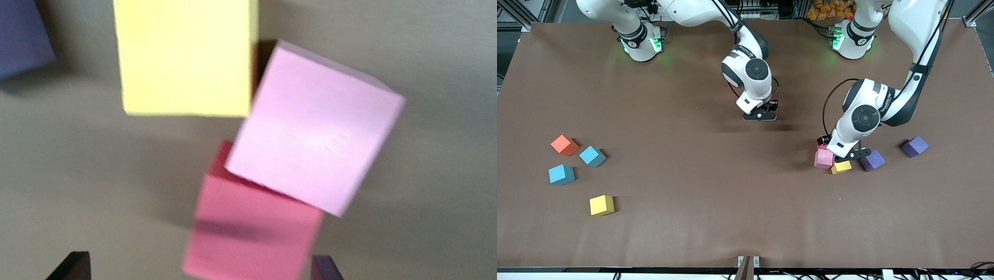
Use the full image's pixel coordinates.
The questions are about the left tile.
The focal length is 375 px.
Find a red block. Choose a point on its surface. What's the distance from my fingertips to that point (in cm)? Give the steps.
Where the fingertips would meet: at (201, 273), depth ≈ 16.4 cm
Red block: at (251, 236), depth ≈ 19.0 cm
Ahead = object depth - fingertip depth = 19.0 - 16.4 = 2.6 cm
Right of the fingertips ≈ 2.4 cm
Down from the fingertips ≈ -1.0 cm
Straight-line distance = sqrt(ahead^2 + right^2 + down^2) = sqrt(2.6^2 + 2.4^2 + (-1.0)^2) = 3.7 cm
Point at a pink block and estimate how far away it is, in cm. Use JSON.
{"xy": [316, 128], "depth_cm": 16.9}
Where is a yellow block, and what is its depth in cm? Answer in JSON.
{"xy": [187, 46], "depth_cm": 16.5}
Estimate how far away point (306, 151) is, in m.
0.173
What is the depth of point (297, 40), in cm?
21.7
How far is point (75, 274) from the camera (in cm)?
13.6
